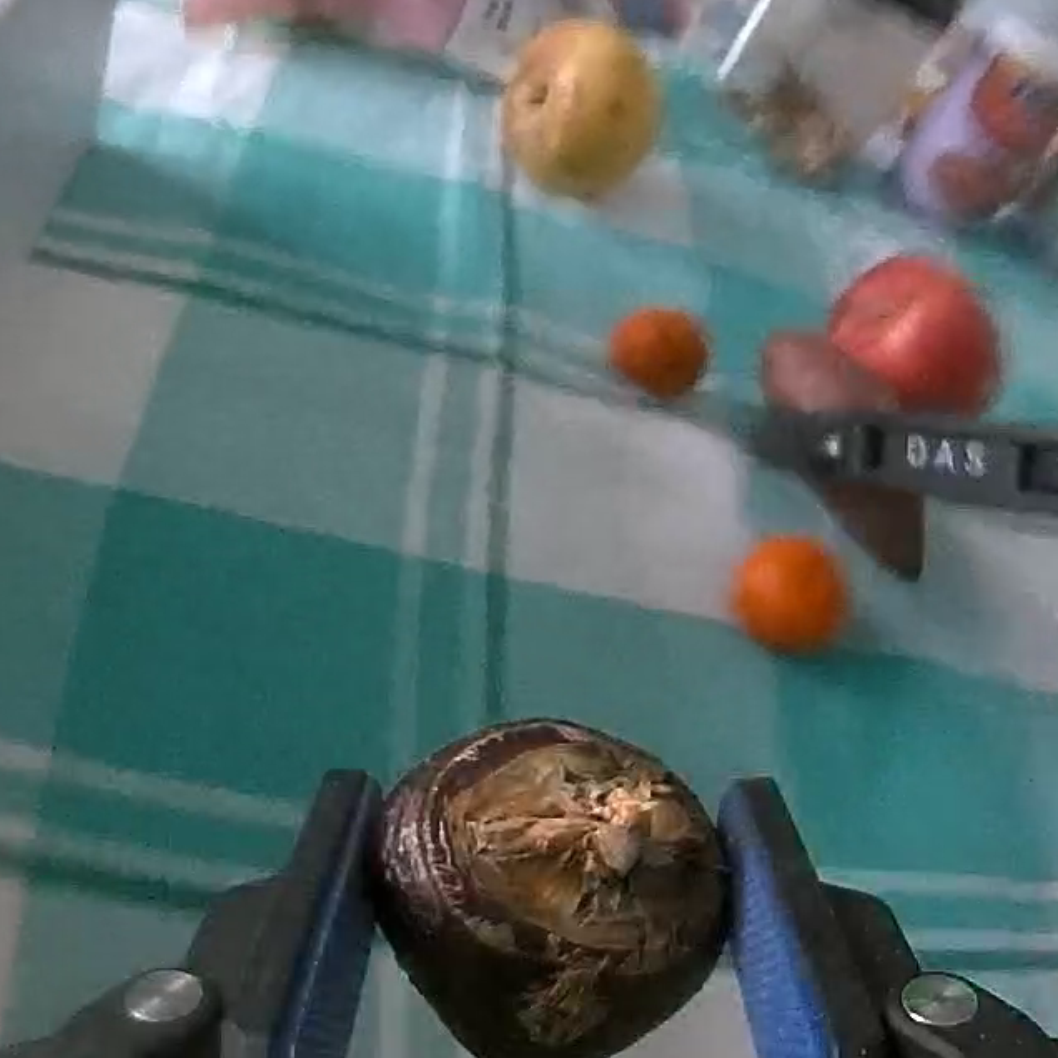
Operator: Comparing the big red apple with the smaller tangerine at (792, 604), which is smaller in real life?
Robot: the smaller tangerine
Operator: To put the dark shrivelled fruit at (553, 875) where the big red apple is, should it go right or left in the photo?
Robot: right
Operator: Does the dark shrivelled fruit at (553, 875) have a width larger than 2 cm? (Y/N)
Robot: Y
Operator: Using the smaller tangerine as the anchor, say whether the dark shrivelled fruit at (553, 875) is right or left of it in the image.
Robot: left
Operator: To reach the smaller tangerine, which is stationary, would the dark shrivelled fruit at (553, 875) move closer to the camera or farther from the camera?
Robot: farther
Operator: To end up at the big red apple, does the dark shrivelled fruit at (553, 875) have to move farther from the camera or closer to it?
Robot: farther
